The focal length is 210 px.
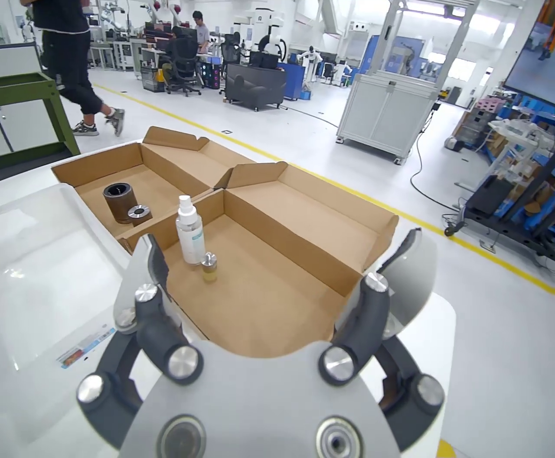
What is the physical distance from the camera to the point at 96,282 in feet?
1.084

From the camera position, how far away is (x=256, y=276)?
1.236 ft

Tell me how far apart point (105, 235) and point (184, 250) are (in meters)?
0.115

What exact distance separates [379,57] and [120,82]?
4.535 meters

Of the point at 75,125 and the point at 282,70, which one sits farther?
the point at 282,70

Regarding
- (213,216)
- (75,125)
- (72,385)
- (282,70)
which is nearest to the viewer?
(72,385)

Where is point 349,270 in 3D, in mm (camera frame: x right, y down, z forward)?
(126, 83, 336)

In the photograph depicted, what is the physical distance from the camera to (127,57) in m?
4.385

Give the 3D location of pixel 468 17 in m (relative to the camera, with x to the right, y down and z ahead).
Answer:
(1.596, -1.637, 1.430)

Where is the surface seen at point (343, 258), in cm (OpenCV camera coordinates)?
(12.0, 6.5, 34.8)

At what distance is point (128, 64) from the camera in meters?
4.448

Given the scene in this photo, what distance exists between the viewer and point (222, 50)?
371.8 cm

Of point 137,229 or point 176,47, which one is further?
point 176,47

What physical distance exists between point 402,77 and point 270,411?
2.890 meters

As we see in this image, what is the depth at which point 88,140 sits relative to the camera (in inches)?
75.64

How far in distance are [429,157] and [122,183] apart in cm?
369.0

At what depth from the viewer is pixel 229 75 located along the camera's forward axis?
3360mm

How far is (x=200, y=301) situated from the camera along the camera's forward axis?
328 millimetres

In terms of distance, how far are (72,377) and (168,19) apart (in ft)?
22.337

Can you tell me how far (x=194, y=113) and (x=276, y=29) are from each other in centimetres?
182.6

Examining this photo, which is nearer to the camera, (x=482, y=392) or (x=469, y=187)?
(x=482, y=392)

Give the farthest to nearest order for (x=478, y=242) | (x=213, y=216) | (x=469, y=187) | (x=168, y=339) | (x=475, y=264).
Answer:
(x=469, y=187)
(x=478, y=242)
(x=475, y=264)
(x=213, y=216)
(x=168, y=339)

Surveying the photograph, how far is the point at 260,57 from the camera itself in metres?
3.188
